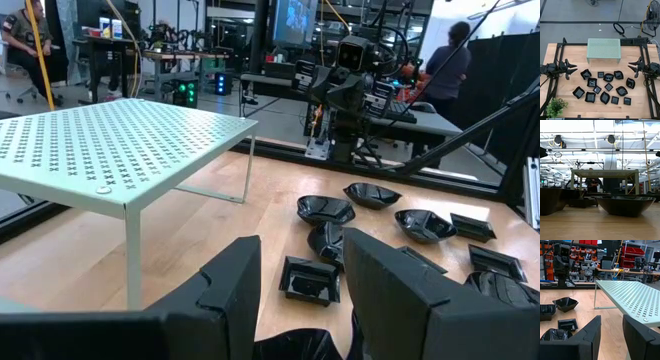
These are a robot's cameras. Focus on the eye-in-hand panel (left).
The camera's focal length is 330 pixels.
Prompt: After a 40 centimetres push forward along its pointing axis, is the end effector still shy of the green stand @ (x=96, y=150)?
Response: Nope.

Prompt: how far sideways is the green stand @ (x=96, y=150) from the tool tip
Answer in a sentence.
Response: Lining my fingers up with the green stand @ (x=96, y=150) takes a sideways move of 0.162 metres left.

